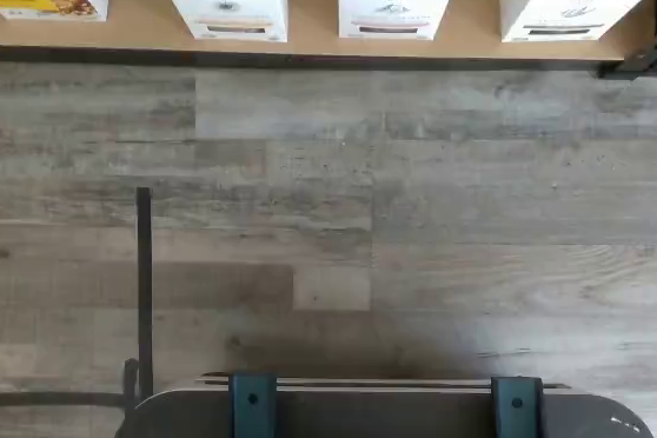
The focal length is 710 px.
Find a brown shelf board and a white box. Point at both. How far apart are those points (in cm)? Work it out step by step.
Brown shelf board: at (145, 20), depth ~ 92.0 cm
White box: at (216, 12), depth ~ 81.6 cm
Difference in the image plane ~ 10.9 cm
Depth difference = 92.0 - 81.6 = 10.4 cm
Distance = sqrt(difference in the image plane**2 + depth difference**2) = sqrt(10.9**2 + 10.4**2) = 15.1 cm
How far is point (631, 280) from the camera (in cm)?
97.1
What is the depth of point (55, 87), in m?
0.999
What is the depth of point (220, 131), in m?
0.992
